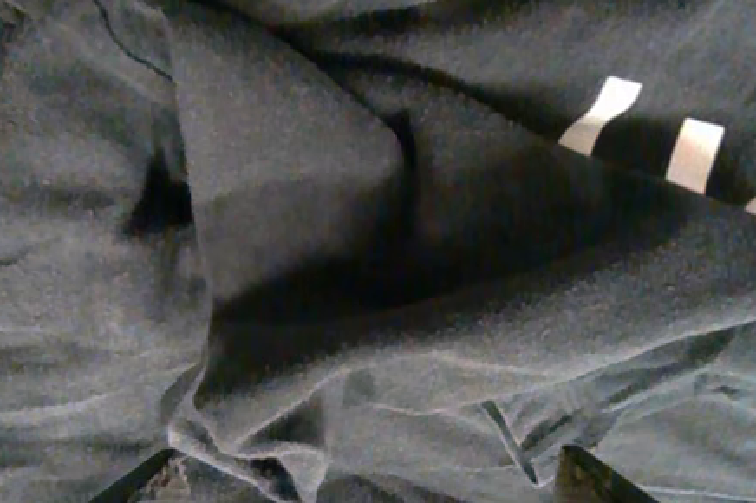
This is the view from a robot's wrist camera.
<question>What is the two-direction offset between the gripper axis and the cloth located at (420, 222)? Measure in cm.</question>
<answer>1 cm to the right, 3 cm up</answer>
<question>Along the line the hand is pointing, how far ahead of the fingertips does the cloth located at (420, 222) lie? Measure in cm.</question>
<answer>About 5 cm</answer>
